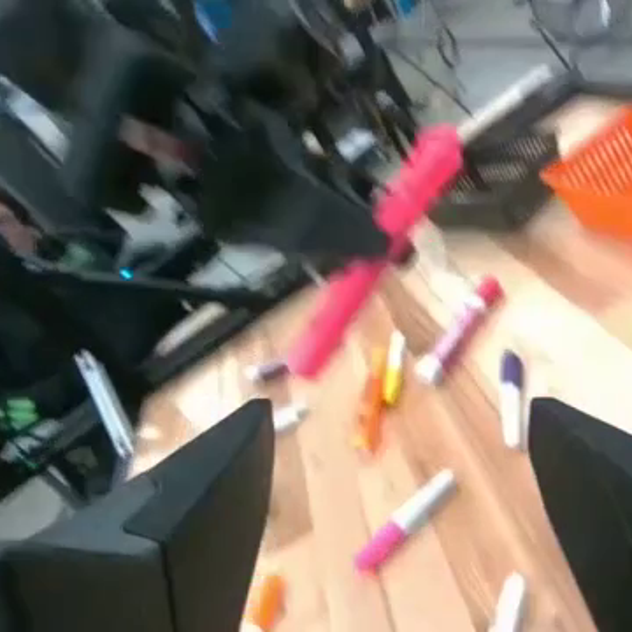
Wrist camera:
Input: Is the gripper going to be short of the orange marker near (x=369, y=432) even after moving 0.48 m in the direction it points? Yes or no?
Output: no
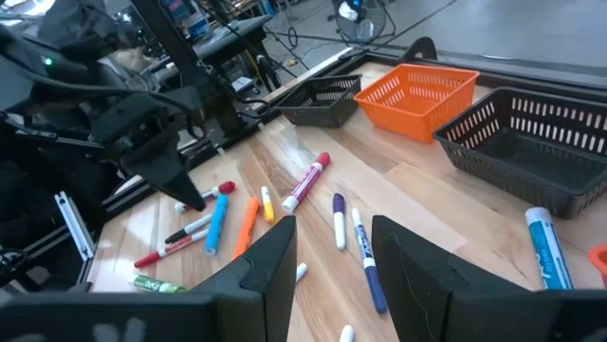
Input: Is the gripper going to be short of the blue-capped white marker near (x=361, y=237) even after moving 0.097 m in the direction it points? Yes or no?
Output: yes
